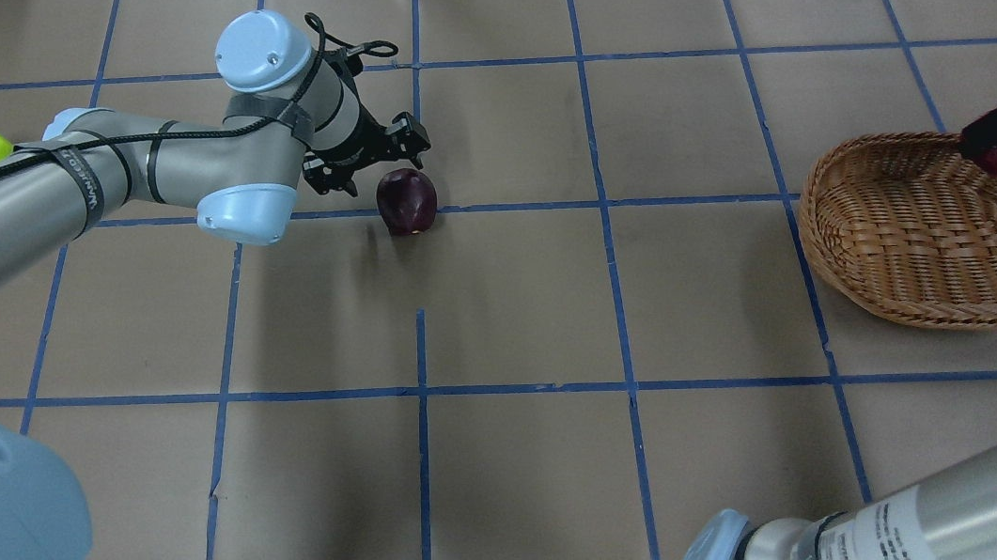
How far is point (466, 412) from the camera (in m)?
0.772
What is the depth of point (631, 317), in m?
0.808
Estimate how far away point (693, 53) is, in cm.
95.9
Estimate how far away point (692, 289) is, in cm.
82.0
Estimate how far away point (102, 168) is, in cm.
51.4
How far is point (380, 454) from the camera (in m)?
0.757
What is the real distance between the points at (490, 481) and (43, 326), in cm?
59.2
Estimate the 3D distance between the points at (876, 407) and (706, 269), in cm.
23.3
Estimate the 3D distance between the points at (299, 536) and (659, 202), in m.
0.604
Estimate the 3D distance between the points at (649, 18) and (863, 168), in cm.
35.8
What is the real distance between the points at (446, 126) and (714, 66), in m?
0.398
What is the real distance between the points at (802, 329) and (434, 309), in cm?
44.5
